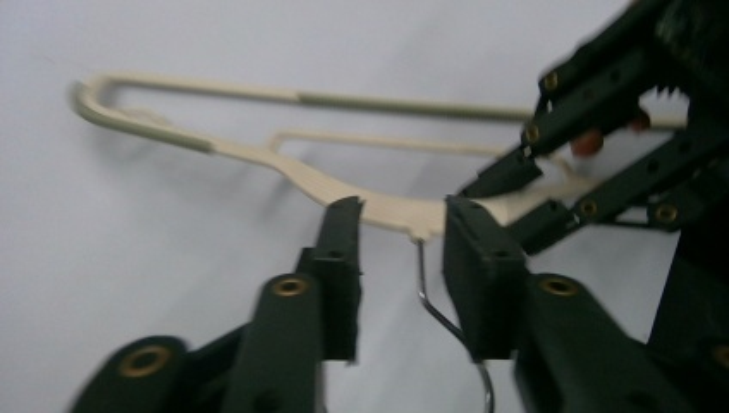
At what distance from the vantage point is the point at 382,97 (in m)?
0.237

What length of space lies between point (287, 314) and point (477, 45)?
0.254 metres

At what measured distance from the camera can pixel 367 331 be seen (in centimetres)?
17.2

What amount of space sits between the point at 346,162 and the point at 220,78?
4.17 inches

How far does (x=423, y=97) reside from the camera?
0.238 meters

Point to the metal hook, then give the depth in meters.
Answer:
(427, 302), 0.177 meters

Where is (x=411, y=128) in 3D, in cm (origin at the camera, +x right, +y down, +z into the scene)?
(2.8, -4.8, 22.6)

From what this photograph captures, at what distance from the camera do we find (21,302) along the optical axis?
17.5 cm

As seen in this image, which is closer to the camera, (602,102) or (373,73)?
(602,102)

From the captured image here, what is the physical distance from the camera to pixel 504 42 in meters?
0.262

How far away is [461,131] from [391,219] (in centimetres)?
10.6

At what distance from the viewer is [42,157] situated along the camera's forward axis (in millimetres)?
213

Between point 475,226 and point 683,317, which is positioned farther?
point 683,317

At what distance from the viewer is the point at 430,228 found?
142 mm

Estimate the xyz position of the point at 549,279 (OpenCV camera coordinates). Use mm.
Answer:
(36, 14, 72)

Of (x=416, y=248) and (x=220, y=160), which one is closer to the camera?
(x=416, y=248)

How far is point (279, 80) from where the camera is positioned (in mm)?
243

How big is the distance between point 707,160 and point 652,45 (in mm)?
45
